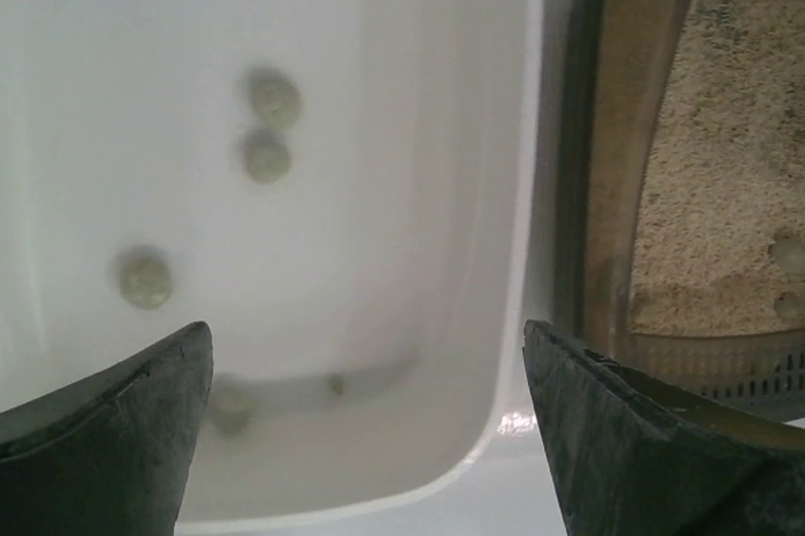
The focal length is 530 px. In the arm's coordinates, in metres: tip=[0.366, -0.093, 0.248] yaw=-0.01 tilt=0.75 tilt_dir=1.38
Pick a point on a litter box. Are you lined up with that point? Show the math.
Litter box: at (353, 282)
Spot straight below the gripper: (318, 250)
Offset right in the picture ~ 0.025 m
Offset up in the picture ~ -0.024 m
Picture right, in the arm's axes = (cos(yaw), sin(yaw)) = (cos(-0.01), sin(-0.01)) = (1.000, -0.010)
Picture up, in the arm's axes = (-sin(yaw), cos(yaw)) = (0.010, 1.000)
Move = offset right * picture right + offset up * picture up = 0.025 * (1.000, -0.010) + (-0.024) * (0.010, 1.000) = (0.025, -0.024) m
Goal = tip + move = (0.366, -0.093) + (0.025, -0.024) = (0.391, -0.117) m
Length of the move = sqrt(0.025**2 + (-0.024)**2) = 0.035 m
Lined up (within 0.02 m)? 0.035 >= 0.02, so no
